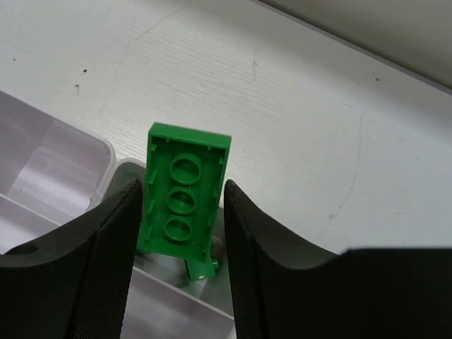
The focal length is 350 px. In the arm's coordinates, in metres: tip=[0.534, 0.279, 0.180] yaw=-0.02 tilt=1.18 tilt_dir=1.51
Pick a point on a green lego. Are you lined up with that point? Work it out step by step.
Green lego: pixel (187, 160)
Going straight down, the gripper lands at: (181, 188)
Offset right in the image ≈ 0.002 m
Offset up in the image ≈ 0.008 m
Image right, in the arm's axes = (cos(yaw), sin(yaw)) = (cos(-0.02), sin(-0.02)) = (1.000, -0.020)
Image up, in the arm's axes = (-sin(yaw), cos(yaw)) = (0.020, 1.000)
Move = offset right · image right + offset up · image up = 0.002 · (1.000, -0.020) + 0.008 · (0.020, 1.000) = (0.002, 0.008) m
New position = tip + move = (0.534, 0.279) + (0.002, 0.008) = (0.536, 0.287) m
Distance to move = √(0.002² + 0.008²) = 0.008 m
Lined up (within 0.02 m)? 0.008 < 0.02, so yes
